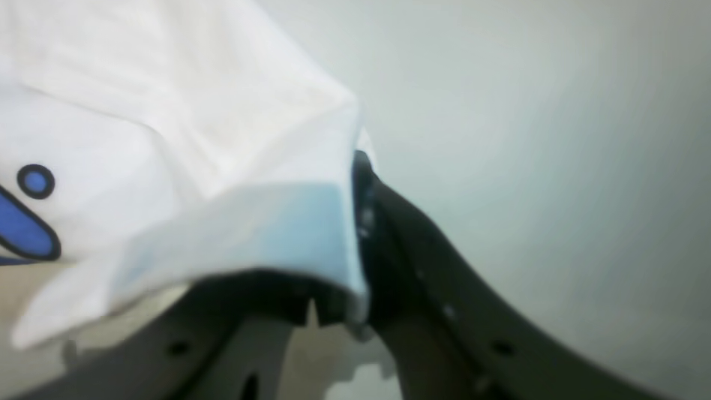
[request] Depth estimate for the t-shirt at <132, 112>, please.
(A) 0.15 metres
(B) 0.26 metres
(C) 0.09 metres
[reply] (A)
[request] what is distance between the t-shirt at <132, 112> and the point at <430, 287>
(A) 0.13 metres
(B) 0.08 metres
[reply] (A)
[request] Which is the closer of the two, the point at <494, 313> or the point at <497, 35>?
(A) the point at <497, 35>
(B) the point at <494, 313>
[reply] (B)
